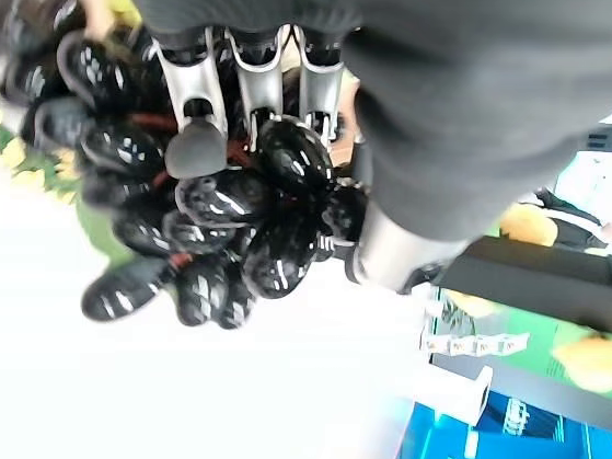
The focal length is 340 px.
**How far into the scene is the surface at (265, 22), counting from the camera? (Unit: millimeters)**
About 72 mm from the camera.

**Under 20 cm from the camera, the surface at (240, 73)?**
Yep.

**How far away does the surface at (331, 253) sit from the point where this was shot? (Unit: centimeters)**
I'd estimate 12.8 cm.

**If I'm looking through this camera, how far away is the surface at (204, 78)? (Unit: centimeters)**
10.7 cm or so.

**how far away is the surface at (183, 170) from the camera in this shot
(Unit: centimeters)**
Roughly 9.7 cm from the viewpoint.

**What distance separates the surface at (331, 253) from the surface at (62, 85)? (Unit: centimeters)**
That's roughly 12.0 cm.

